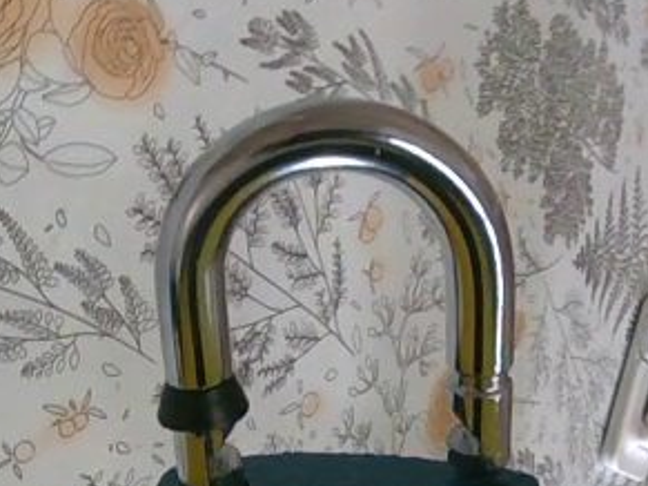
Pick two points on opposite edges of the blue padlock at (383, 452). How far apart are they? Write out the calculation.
Physical span ≈ 3.1 cm
Edge pixels: (179, 452), (506, 452)
Span in the image = 506 − 179 = 327 px
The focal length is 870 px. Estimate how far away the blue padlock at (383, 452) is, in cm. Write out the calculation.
Distance = focal length × physical span / span in the image = 870 × 3.1 / 327 = 8.2 cm
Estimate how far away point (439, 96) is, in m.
0.33
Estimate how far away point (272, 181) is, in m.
0.07
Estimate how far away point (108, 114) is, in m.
0.22
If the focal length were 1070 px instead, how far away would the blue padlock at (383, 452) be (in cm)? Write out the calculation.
Distance = focal length × physical span / span in the image = 1070 × 3.1 / 327 = 10.1 cm
